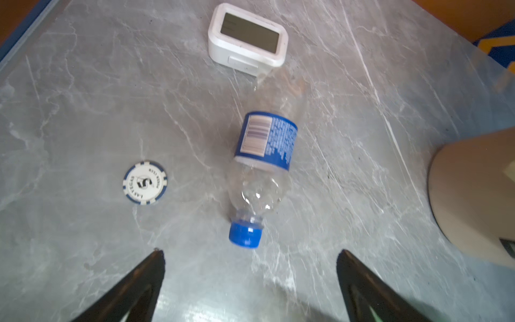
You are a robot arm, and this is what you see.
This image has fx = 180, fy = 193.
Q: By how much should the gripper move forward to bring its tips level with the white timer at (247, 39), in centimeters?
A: The fingertips would come level with the white timer at (247, 39) after a forward move of 17.3 cm.
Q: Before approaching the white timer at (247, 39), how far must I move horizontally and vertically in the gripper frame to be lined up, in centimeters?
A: The sideways and vertical offset from the gripper's axis to the white timer at (247, 39) is 0.1 cm to the left and 10.8 cm up.
